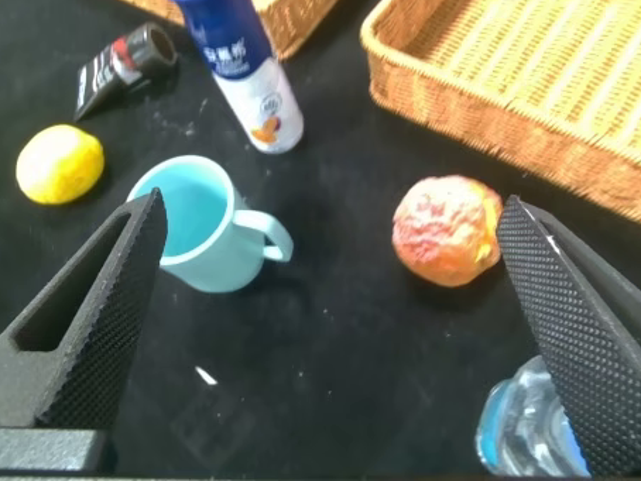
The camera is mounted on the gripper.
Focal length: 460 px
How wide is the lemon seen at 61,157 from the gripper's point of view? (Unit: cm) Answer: 8.1
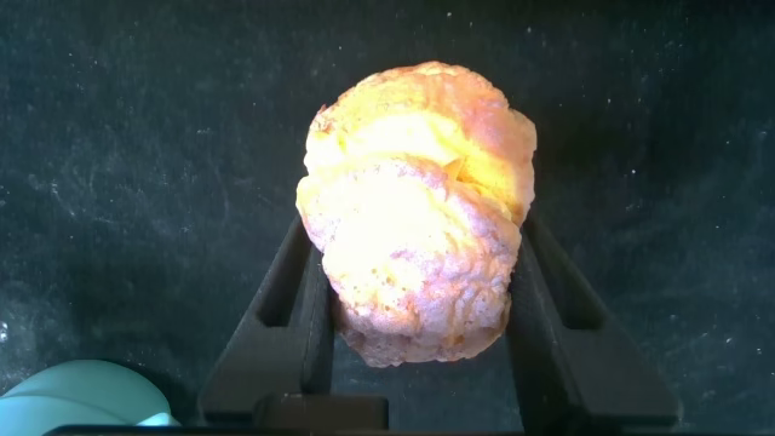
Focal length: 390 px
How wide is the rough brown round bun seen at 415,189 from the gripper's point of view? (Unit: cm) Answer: 5.2
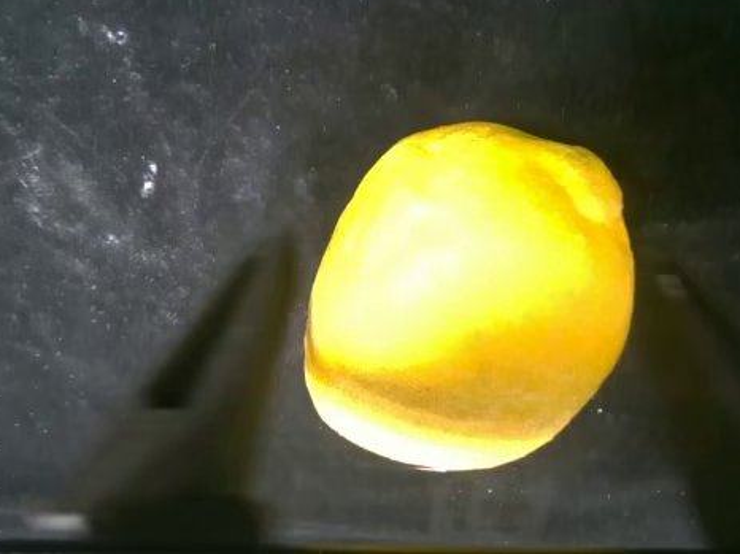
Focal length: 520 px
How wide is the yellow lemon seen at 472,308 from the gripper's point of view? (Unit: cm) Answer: 6.0
